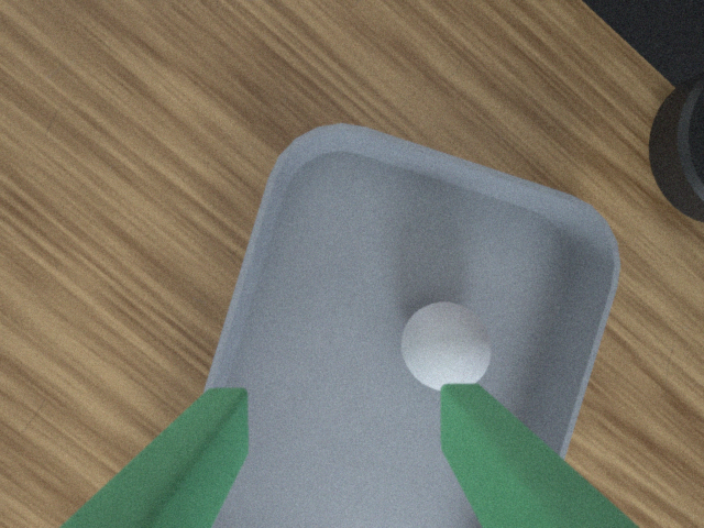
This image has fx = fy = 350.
<question>Which is closer to where the photo was taken from, the tray @ column 352, row 301 or the ball @ column 446, row 345?</question>
<answer>ball</answer>
<question>Depth estimate for pixel column 570, row 50, please. (Unit: cm)</question>
<answer>20.0</answer>
<question>Estimate how far from the lens pixel column 451, row 505 is. (Unit: cm)</question>
<answer>19.8</answer>
<question>How far is pixel column 372, row 320 from me, looking through this camera, in cm?</question>
<answer>19.3</answer>
